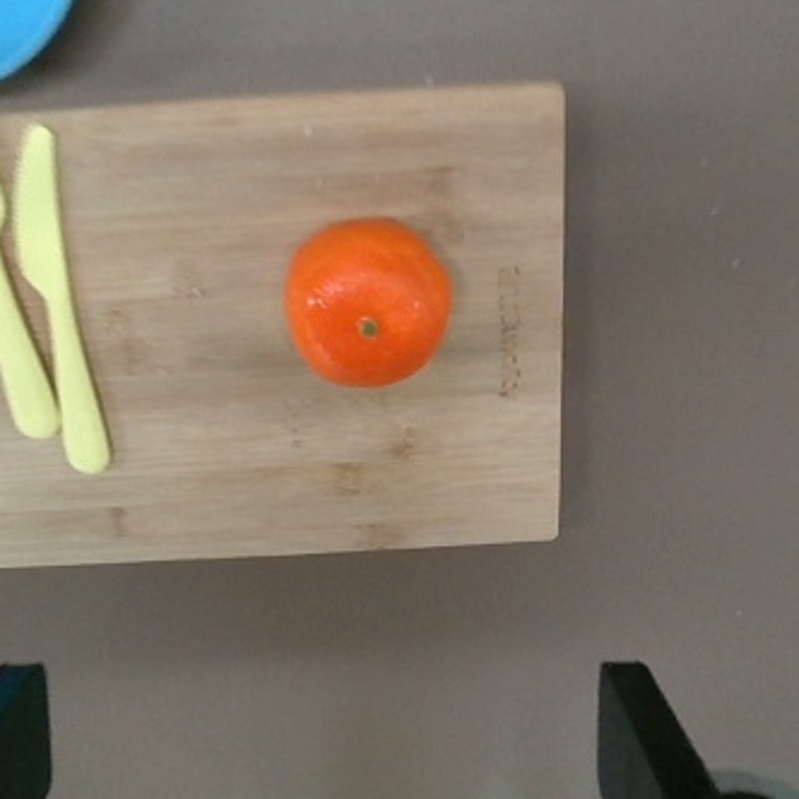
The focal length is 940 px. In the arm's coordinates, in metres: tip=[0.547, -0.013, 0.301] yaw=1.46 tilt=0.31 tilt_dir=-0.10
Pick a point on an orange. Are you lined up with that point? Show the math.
Orange: pixel (369, 289)
Spot straight below the gripper: (357, 256)
Offset right in the image ≈ 0.005 m
Offset up in the image ≈ -0.011 m
Image right, in the arm's axes = (cos(yaw), sin(yaw)) = (cos(1.46), sin(1.46)) = (0.111, 0.994)
Image up, in the arm's axes = (-sin(yaw), cos(yaw)) = (-0.994, 0.111)
Move = offset right * image right + offset up * image up = 0.005 * (0.111, 0.994) + (-0.011) * (-0.994, 0.111) = (0.011, 0.004) m
Target = tip + move = (0.547, -0.013) + (0.011, 0.004) = (0.558, -0.009) m
Length of the move = sqrt(0.011^2 + 0.004^2) = 0.012 m
Lined up (within 0.02 m)? 0.012 < 0.02, so yes
